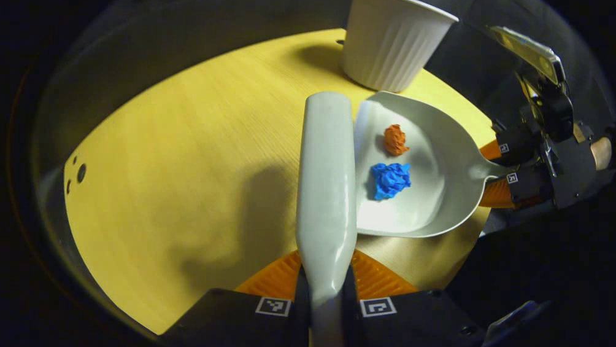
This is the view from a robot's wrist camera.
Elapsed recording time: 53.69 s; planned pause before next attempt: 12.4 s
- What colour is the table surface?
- Yellow
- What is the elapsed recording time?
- The elapsed recording time is 53.69 s.
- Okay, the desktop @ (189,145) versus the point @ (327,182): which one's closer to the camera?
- the point @ (327,182)
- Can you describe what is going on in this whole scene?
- A gripper in the foreground holds a pale, smooth handle above a tabletop. To the right, another gripper holds a whitish scoop with two crumpled pieces inside it. A ribbed, pale container stands near the top of the view.
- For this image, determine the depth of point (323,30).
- approximately 47.2 centimeters
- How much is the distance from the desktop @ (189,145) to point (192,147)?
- approximately 0.8 centimeters
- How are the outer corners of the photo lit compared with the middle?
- Much darker, nearly black
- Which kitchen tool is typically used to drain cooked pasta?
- A colander
